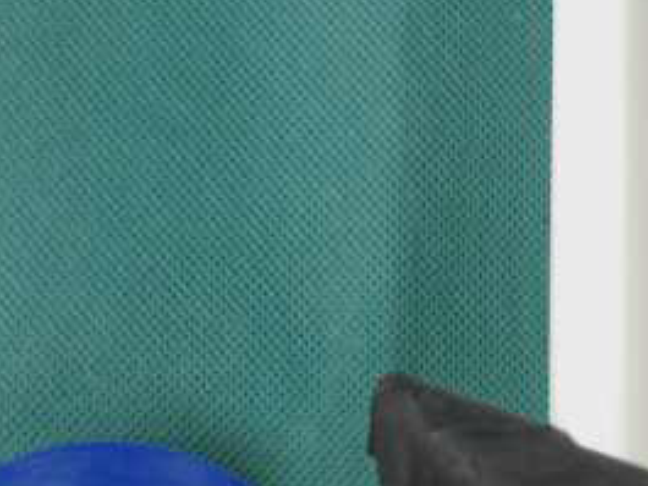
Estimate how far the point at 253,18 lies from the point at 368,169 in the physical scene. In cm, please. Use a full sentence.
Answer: Going straight from the point at 368,169 to the point at 253,18 covers 3.2 cm.
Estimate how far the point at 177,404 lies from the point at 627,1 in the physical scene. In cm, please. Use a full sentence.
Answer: Going straight from the point at 627,1 to the point at 177,404 covers 9.0 cm.
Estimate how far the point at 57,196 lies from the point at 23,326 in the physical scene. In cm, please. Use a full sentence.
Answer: Going straight from the point at 23,326 to the point at 57,196 covers 2.2 cm.
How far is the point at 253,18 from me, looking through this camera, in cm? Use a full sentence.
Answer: The distance from the camera to the point at 253,18 is 26.6 cm.
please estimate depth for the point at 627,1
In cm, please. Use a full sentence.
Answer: The z-distance from the camera to the point at 627,1 is 23.2 cm.
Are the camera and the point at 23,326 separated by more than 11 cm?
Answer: yep
